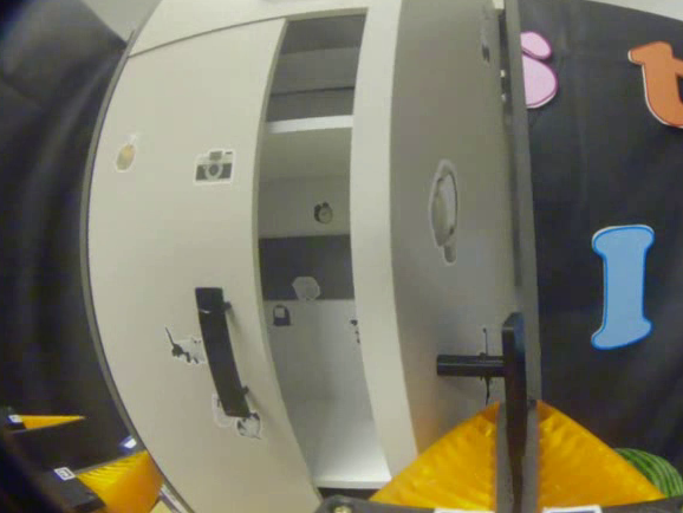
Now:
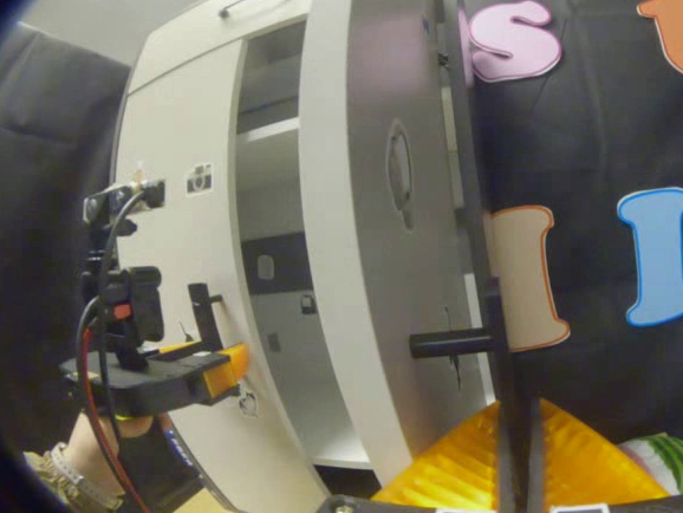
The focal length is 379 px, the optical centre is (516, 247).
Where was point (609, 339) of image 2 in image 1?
[575, 360]
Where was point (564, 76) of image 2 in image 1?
[556, 111]
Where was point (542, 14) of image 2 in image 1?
[544, 48]
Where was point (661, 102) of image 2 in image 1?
[637, 145]
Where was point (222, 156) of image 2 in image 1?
[248, 146]
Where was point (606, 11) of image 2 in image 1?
[601, 53]
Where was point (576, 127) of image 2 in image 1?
[562, 161]
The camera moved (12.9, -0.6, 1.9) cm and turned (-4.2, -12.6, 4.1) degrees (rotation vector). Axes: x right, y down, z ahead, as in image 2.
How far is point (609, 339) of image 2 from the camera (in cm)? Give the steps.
In image 1: (575, 360)
Lens distortion: too large to triangulate
Depth ≈ 78.1 cm
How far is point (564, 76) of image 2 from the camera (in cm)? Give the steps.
In image 1: (556, 111)
Lens distortion: too large to triangulate
Depth ≈ 70.1 cm
